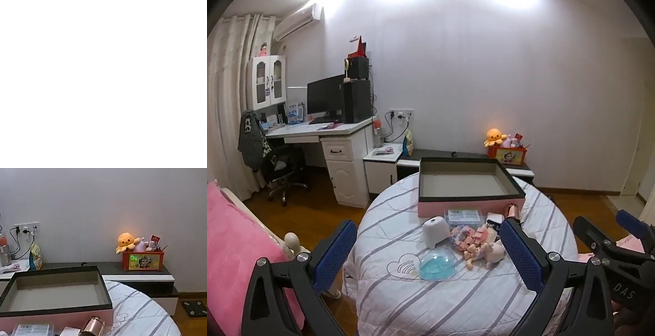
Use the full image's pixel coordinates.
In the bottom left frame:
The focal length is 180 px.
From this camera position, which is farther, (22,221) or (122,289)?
(22,221)

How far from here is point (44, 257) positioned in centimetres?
165.4

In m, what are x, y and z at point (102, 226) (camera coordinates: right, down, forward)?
(-0.005, -0.224, 1.593)

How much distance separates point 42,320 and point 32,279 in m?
0.239

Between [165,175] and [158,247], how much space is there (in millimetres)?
645

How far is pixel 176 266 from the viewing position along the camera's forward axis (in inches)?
67.21

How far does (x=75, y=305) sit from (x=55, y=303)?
6.1 cm

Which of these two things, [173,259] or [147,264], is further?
[173,259]

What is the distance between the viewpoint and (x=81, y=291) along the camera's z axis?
0.563m

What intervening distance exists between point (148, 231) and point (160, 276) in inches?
17.33

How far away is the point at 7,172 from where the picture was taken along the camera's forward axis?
140.7cm

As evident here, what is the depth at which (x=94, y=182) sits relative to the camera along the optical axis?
1.482 metres

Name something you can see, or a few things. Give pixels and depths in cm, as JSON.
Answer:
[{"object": "orange toy box", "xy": [145, 260], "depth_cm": 145.6}]

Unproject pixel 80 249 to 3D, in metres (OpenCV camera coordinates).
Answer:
(-0.204, -0.026, 1.647)

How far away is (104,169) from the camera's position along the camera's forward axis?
1.449m

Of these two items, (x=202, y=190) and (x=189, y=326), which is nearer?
(x=189, y=326)

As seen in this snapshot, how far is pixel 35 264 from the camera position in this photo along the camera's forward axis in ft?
4.882

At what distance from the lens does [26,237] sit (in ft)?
5.184
